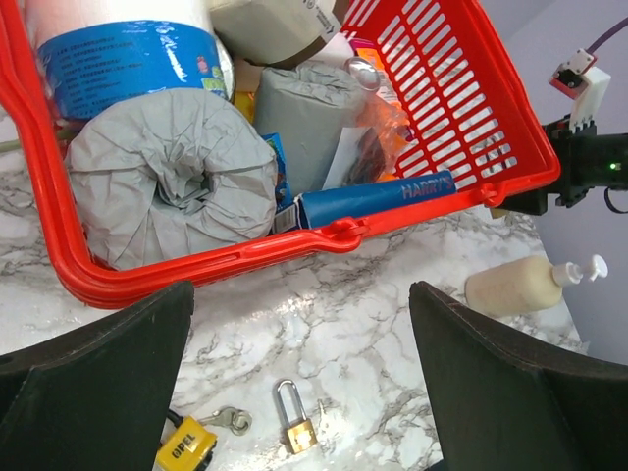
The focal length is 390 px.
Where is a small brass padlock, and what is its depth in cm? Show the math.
Position in the image: (299, 431)
Opposite edges: (281, 381), (306, 449)
Size in the image = sqrt((306 - 281)^2 + (449 - 381)^2) = 72 px
Actual size: about 7.4 cm
Depth = focal length * actual size / size in the image = 390 * 7.4 / 72 = 40.1 cm
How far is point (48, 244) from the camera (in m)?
0.152
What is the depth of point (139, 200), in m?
0.201
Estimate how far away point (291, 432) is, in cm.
40.3
